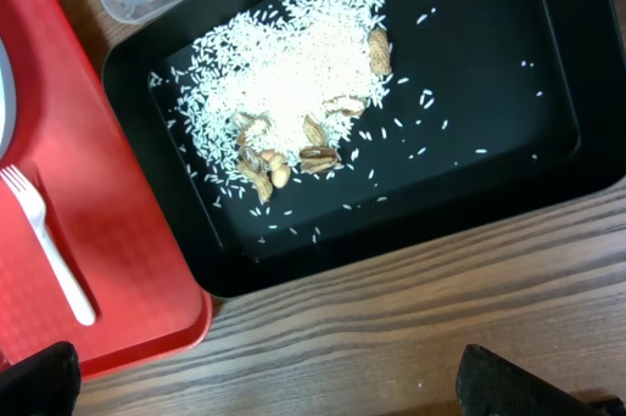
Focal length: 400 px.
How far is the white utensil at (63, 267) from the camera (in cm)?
35.9
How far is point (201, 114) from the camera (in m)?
0.287
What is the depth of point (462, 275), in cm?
27.4
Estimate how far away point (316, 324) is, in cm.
31.6
